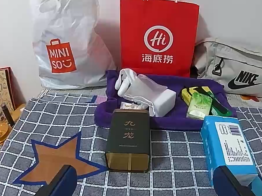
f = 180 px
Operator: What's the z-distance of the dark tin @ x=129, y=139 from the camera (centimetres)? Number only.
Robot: 32.2
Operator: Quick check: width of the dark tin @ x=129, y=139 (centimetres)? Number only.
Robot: 7.9
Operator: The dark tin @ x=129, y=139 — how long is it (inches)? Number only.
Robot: 5.3
